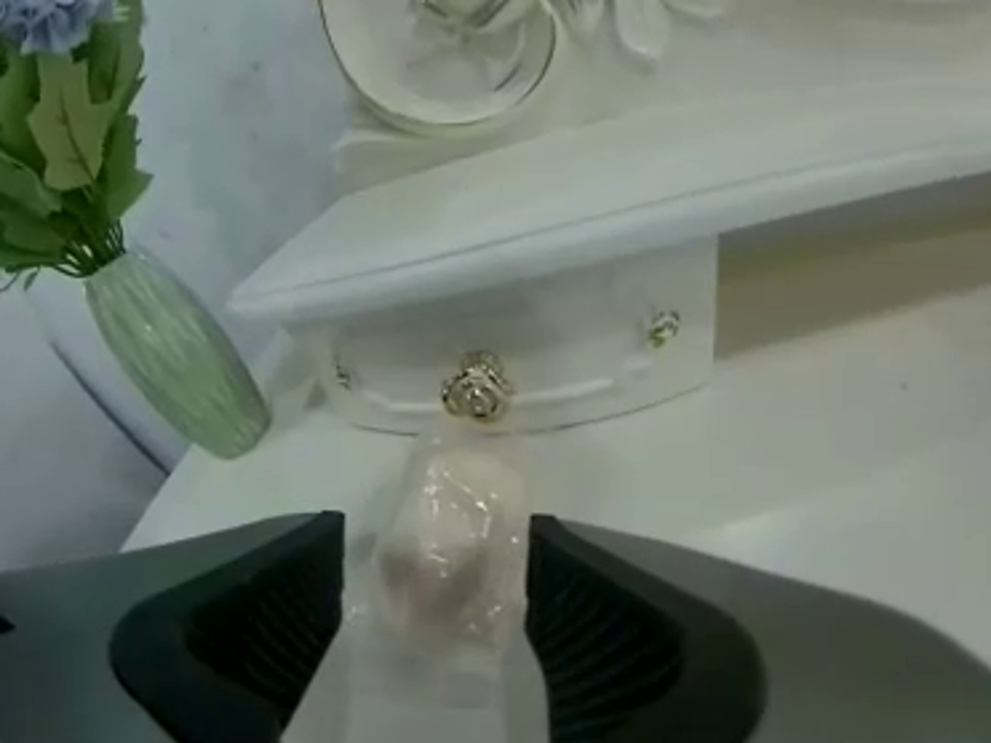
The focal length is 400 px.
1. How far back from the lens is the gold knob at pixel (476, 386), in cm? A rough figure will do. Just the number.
13
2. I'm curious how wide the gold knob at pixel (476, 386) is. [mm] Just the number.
23
